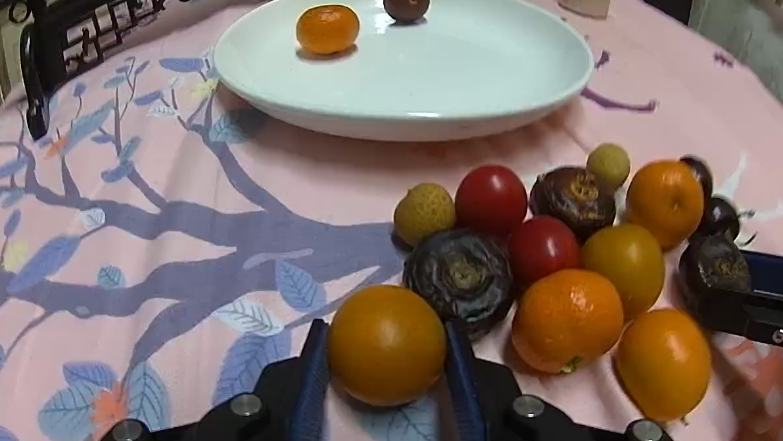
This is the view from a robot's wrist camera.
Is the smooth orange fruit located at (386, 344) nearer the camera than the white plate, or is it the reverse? The smooth orange fruit.
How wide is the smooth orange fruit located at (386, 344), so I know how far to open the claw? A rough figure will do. Around 3cm.
